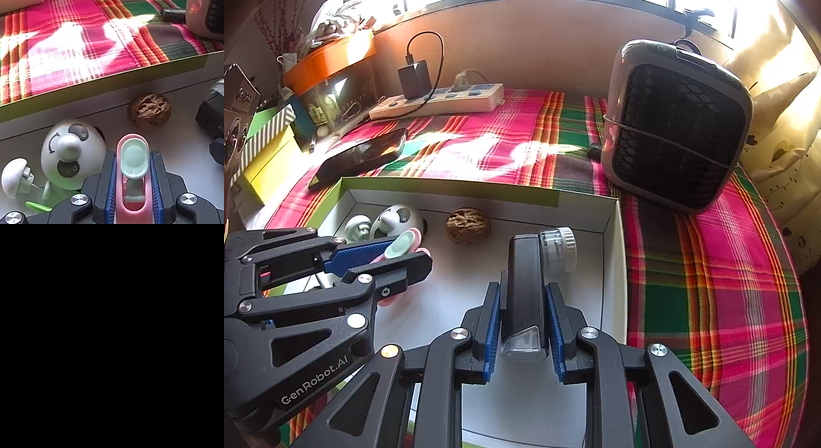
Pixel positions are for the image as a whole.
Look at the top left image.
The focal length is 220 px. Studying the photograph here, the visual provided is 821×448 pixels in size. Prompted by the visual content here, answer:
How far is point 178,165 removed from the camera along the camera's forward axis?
0.453ft

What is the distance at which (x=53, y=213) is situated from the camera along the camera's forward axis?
7.3 centimetres

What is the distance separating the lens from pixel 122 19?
0.784 feet

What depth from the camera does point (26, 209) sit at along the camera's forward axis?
0.121m

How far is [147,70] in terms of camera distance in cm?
14.3

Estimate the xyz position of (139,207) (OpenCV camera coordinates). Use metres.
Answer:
(0.013, 0.046, 0.098)

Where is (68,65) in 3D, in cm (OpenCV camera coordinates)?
(-3.9, -4.2, 19.1)

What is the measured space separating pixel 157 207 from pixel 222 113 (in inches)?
3.29

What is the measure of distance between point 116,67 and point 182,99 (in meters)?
0.064

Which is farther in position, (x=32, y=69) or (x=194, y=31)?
(x=194, y=31)

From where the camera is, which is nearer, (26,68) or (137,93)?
(137,93)

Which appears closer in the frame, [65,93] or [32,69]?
[65,93]

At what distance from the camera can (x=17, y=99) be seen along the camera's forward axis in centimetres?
16.9

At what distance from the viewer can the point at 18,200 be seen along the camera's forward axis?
0.123 metres

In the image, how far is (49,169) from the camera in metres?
0.119

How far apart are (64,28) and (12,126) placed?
0.438ft

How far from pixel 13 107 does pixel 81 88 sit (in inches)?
1.77

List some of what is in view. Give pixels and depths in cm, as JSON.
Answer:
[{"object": "plaid cloth", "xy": [76, 28], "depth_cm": 22.4}, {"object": "pale green oval insert", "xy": [132, 176], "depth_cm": 10.1}, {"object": "walnut", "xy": [149, 111], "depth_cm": 13.4}]
